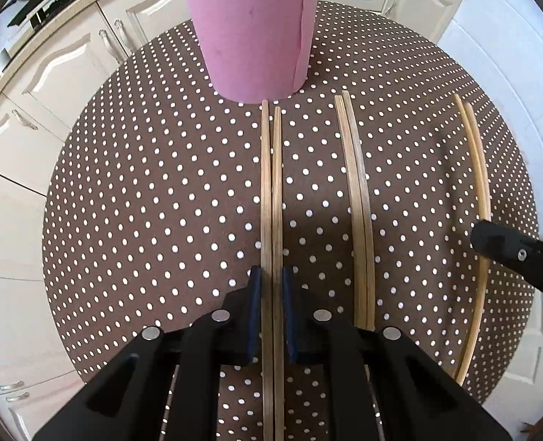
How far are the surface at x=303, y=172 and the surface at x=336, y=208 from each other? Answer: 3.0 centimetres
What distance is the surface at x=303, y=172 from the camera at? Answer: 13.8 centimetres
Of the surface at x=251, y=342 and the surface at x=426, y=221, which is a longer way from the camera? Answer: The surface at x=426, y=221
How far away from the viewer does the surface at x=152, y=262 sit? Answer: 12.8 centimetres
